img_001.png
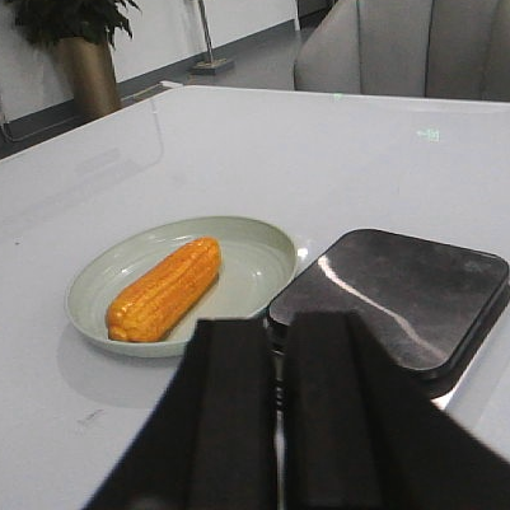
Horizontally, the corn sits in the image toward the left.
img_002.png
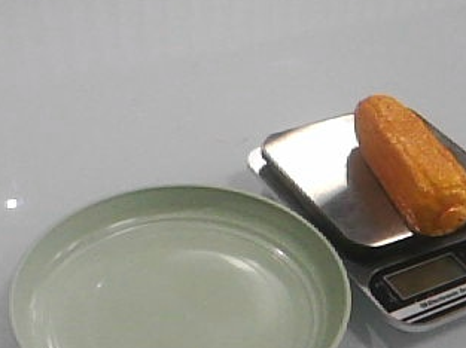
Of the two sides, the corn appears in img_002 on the right.
